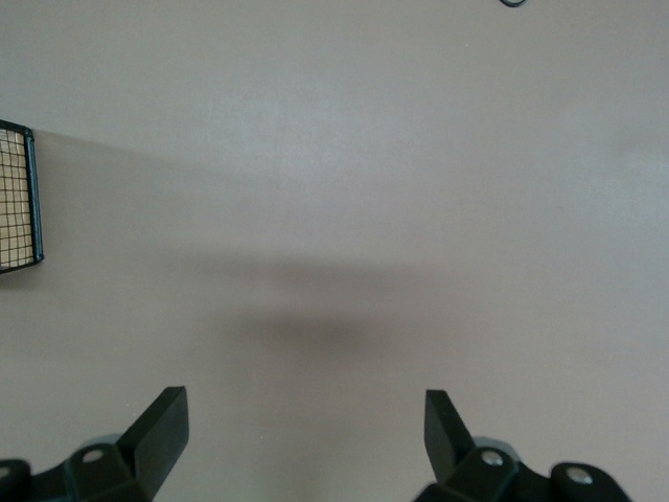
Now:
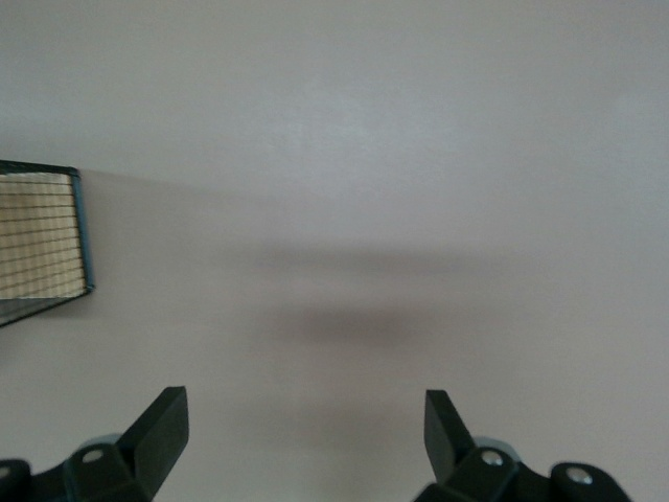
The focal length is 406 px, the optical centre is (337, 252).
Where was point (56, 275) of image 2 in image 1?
[3, 240]
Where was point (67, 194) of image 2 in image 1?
[19, 154]
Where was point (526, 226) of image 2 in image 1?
[482, 219]
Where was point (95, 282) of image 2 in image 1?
[45, 252]
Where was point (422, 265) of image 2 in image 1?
[386, 250]
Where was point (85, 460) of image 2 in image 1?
on the gripper
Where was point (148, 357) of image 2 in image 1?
[100, 333]
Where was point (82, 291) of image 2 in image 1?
[29, 260]
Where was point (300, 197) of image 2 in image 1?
[271, 176]
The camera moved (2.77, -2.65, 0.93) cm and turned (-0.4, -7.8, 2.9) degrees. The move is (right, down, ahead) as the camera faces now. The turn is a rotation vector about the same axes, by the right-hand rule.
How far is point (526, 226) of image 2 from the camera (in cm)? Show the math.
Same point in image 1: (482, 219)
Lens distortion: small
With the camera's turn undone = (482, 219) rotated by (0.4, 7.8, -2.9) degrees = (546, 205)
Shift in y = 205 - 226 = -21 px
Pixels from centre = 205 - 252 = -47 px
Depth = (focal length * move down - pixels from centre * move ahead) / shift = (406 * (-2.65) - (-47) * 0.93) / (-21) = (-1075.9 - (-43.71)) / (-21) = -1032.19 / (-21) = 49.2 cm
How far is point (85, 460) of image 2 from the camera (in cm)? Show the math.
Same point in image 1: it moves with the camera, so can't triangulate
Estimated depth ≈ 10.1 cm
